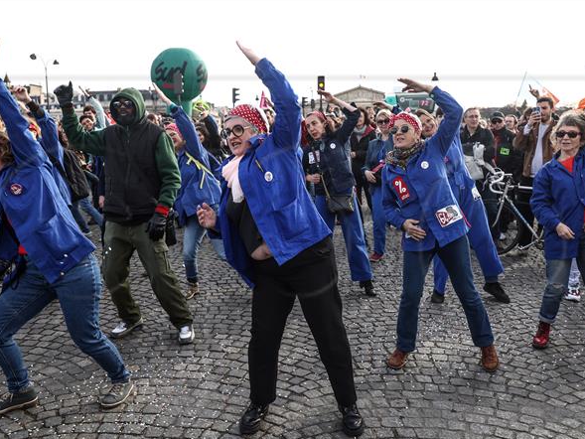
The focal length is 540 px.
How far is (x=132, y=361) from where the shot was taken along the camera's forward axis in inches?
165

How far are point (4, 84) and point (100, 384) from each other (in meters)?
2.07

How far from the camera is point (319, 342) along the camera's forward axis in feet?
10.3

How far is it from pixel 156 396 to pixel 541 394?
251 cm

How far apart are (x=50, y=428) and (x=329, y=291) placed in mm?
1855

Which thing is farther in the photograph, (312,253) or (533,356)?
(533,356)

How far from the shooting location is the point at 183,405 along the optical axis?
11.4 ft

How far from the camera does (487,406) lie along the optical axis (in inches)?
133

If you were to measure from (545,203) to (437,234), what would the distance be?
1.16m

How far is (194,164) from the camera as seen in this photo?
5.67 m

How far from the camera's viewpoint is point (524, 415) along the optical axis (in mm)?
3269

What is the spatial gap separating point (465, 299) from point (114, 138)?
3.01m

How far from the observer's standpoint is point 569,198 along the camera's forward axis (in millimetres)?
4104

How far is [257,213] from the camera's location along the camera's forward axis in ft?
9.58

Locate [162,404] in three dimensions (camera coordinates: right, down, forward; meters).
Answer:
(-0.83, 1.18, 3.49)

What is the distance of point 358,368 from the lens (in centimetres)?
395

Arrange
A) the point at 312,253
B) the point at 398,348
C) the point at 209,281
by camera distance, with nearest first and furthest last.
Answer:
the point at 312,253 → the point at 398,348 → the point at 209,281

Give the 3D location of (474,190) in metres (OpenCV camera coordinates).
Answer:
(1.78, -0.29, 5.26)

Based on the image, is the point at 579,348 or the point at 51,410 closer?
the point at 51,410

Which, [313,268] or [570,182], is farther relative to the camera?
[570,182]

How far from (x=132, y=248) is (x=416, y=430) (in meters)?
2.71

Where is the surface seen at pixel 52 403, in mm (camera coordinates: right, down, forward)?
(-1559, 1194, 3566)

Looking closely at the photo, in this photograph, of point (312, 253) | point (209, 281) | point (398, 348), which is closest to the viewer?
point (312, 253)
